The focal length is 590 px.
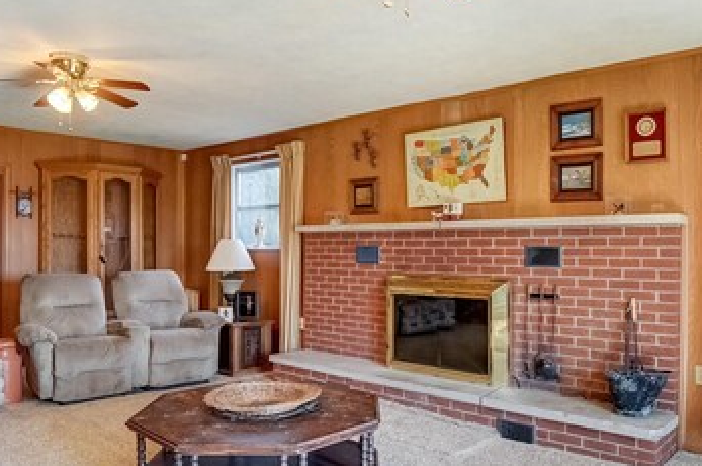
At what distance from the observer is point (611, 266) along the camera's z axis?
354 cm

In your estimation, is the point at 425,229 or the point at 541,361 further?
the point at 425,229

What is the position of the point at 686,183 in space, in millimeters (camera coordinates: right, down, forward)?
(1996, -292, 3341)

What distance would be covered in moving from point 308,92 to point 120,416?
269 cm

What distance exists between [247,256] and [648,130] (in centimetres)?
382

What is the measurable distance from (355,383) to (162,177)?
12.5 feet

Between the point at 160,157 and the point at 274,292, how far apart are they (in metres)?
2.29

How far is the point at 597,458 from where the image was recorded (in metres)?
3.14

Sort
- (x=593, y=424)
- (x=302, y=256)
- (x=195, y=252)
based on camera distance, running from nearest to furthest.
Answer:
1. (x=593, y=424)
2. (x=302, y=256)
3. (x=195, y=252)

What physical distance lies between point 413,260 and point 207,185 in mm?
3250

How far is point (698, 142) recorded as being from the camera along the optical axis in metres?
3.30

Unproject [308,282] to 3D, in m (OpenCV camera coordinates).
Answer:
(-0.38, 0.47, 5.50)

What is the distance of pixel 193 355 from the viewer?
16.8 ft

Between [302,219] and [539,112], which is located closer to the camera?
[539,112]

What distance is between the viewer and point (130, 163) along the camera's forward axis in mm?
6781

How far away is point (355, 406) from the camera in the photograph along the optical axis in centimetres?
281

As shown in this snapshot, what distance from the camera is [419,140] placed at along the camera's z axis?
15.5ft

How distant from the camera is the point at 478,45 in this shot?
3398 millimetres

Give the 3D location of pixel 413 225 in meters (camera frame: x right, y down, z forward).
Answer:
(0.50, -0.05, 4.54)

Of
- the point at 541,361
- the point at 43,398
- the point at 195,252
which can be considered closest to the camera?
the point at 541,361

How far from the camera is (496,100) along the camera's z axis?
4.27m

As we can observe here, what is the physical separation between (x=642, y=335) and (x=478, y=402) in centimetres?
108

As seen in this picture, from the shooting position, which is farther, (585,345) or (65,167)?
(65,167)
